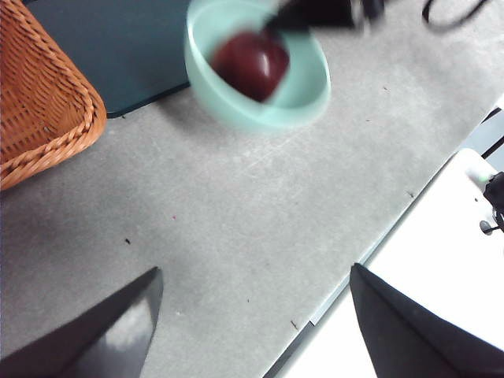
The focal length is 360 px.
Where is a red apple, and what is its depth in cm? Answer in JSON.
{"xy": [250, 61], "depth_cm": 30.9}
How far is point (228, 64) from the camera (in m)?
0.31
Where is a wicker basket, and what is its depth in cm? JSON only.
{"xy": [53, 114], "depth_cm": 29.2}
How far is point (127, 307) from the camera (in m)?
0.09
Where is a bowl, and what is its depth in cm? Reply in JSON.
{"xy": [298, 101], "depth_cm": 34.0}
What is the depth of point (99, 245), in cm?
28.8
